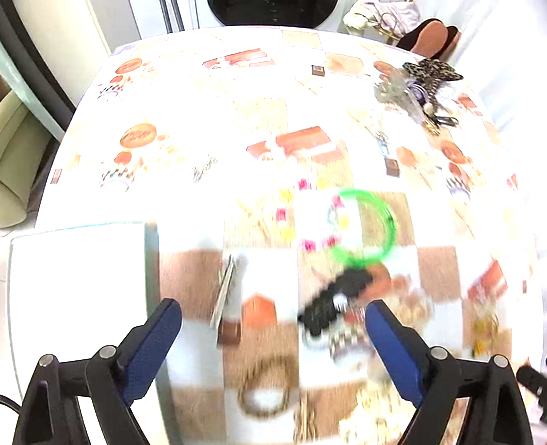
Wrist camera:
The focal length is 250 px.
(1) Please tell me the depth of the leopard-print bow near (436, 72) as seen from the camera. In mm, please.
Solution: 310
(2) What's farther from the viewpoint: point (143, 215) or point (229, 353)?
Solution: point (143, 215)
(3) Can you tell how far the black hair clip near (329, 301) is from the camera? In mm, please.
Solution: 221
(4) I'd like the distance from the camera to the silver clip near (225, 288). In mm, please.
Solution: 222
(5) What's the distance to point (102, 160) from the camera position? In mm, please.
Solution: 263
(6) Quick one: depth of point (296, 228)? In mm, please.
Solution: 244
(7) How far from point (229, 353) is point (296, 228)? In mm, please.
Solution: 138
